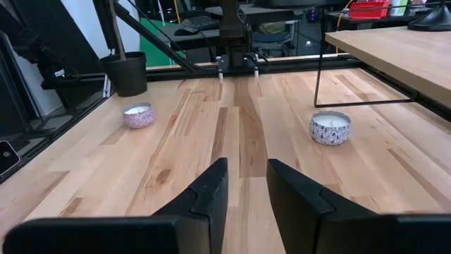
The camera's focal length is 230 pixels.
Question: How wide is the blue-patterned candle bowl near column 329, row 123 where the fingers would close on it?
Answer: 0.057m

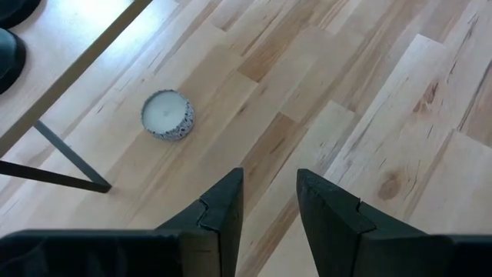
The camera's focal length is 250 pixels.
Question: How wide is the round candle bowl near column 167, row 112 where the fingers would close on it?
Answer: 0.065m

